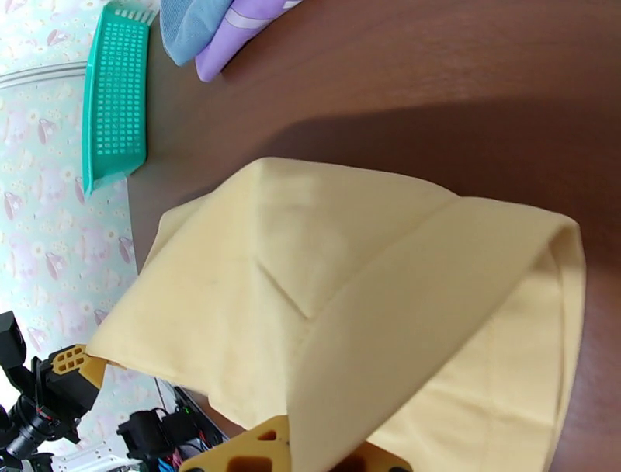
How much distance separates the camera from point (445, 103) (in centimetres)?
12.8

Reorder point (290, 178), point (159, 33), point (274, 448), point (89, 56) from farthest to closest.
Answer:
1. point (89, 56)
2. point (159, 33)
3. point (290, 178)
4. point (274, 448)

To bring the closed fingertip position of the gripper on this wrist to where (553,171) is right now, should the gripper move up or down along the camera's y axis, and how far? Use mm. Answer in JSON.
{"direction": "up", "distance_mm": 84}

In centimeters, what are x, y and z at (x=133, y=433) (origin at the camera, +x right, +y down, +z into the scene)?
(-28.3, 29.3, 42.9)

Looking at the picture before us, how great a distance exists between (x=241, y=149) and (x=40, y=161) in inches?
24.52

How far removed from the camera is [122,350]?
0.851ft

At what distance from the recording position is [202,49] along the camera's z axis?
23.1 centimetres

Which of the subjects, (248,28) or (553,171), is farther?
(248,28)

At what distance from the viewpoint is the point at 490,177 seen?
0.121 metres

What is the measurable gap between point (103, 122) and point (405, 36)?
0.456 m

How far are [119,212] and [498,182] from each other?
77.6cm

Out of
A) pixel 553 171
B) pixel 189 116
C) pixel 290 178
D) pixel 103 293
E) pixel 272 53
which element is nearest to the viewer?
pixel 553 171

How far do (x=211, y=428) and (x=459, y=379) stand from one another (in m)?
0.473

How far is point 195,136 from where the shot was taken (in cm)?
32.4

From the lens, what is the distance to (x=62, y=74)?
0.493 m

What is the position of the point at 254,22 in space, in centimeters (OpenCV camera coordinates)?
(-3.4, -16.8, 18.4)

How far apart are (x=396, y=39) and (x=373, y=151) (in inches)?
2.61

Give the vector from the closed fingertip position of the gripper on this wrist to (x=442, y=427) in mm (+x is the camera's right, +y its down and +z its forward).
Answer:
(77, 47, 64)

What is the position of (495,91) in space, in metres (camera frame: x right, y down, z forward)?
(0.084, -0.073, 0.108)

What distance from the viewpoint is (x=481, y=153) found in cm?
12.2

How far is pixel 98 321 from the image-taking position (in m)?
0.669

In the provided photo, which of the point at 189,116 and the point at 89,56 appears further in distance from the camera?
the point at 89,56

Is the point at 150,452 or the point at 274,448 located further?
the point at 150,452

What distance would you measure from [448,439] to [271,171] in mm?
190

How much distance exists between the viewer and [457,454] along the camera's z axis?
146 mm

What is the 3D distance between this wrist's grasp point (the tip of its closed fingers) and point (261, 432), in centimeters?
2.0

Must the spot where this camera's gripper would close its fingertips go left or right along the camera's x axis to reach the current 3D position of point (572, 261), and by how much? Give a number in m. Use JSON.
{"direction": "right", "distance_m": 0.106}
